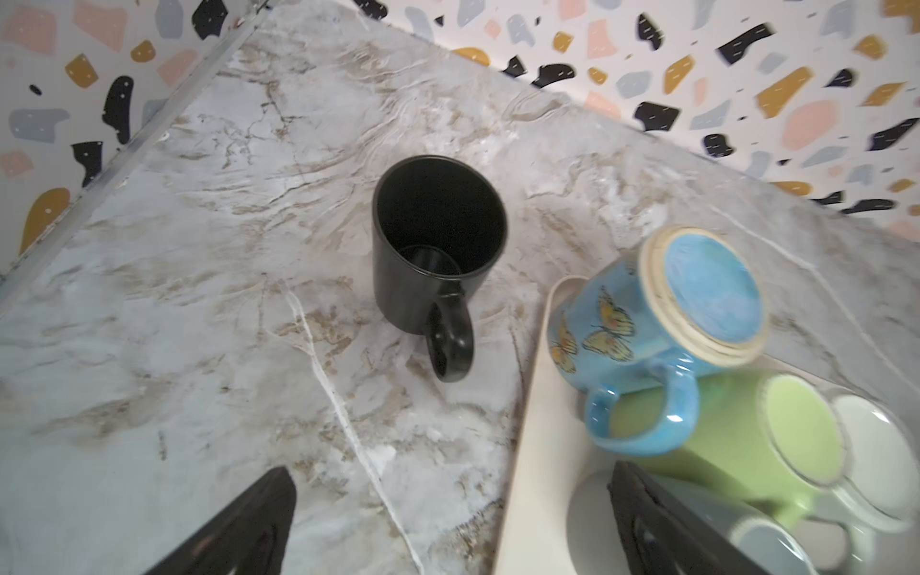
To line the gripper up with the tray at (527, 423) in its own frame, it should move 5.5 cm to the right and 10.0 cm down.
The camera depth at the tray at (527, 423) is 24.3 cm.
